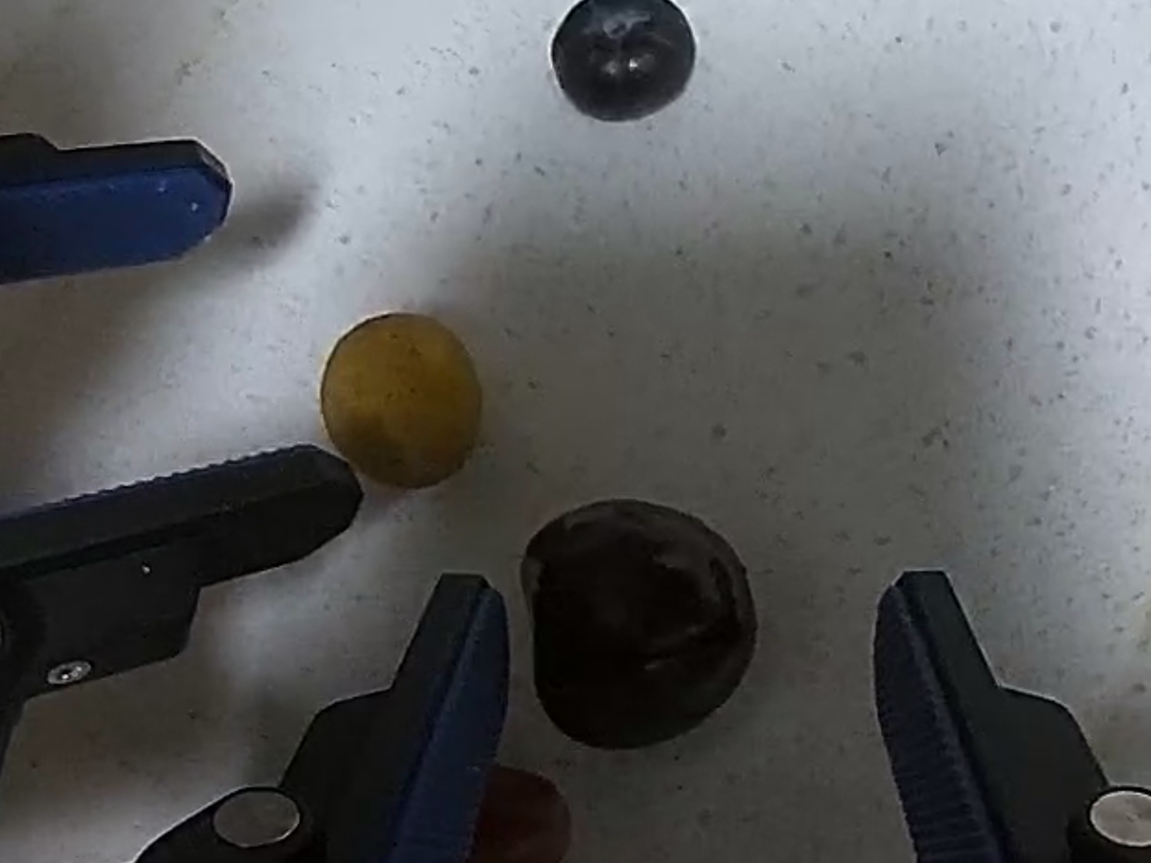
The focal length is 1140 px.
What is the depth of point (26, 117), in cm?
20.5
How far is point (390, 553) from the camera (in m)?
0.150
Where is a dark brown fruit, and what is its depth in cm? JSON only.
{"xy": [643, 623], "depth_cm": 12.1}
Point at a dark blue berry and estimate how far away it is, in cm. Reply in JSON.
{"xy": [619, 52], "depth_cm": 17.0}
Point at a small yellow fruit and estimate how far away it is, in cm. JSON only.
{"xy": [399, 398], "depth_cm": 14.1}
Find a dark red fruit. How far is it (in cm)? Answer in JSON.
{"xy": [514, 838], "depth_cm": 11.9}
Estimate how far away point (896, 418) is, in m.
0.149
